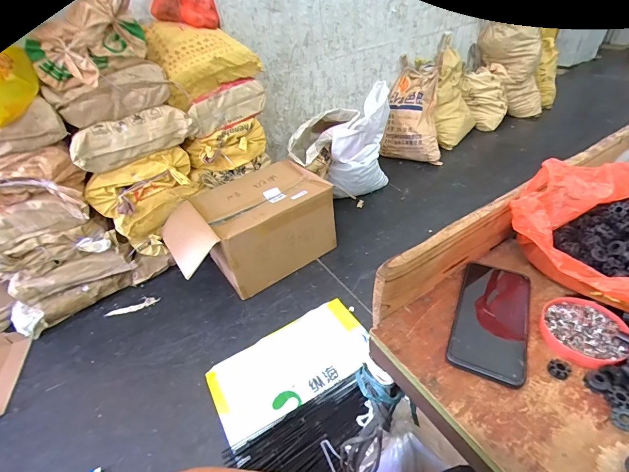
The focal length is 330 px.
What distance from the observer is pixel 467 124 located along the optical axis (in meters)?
2.537

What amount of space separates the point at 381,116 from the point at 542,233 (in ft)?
5.086

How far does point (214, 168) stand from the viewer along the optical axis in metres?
1.590

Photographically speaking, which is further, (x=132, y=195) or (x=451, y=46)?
(x=451, y=46)

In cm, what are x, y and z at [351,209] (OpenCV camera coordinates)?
(22.5, -16.0, 198.8)

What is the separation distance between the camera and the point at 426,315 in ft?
1.369

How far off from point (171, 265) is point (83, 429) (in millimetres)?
780

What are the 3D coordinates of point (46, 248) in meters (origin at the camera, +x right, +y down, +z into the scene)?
(-1.187, 0.056, 1.468)

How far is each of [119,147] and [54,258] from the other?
65.4cm

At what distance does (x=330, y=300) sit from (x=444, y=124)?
171.7cm

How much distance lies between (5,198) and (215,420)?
1.255 meters

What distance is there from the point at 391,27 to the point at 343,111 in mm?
702

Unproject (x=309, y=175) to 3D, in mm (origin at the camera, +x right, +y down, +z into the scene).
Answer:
(-27, -299, 1633)

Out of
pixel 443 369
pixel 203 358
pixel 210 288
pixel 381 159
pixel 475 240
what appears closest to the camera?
pixel 443 369

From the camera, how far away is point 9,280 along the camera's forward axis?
1.532m

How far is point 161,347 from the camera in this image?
1396 mm

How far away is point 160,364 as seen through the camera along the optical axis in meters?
1.331

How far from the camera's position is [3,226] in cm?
143.0

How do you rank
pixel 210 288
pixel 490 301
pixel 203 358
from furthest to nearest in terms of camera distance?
pixel 210 288
pixel 203 358
pixel 490 301

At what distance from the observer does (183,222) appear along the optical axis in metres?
1.532

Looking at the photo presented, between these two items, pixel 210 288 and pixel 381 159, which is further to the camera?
pixel 381 159

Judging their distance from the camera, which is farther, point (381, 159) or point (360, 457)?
point (381, 159)

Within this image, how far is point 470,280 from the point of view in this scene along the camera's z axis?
0.530 m
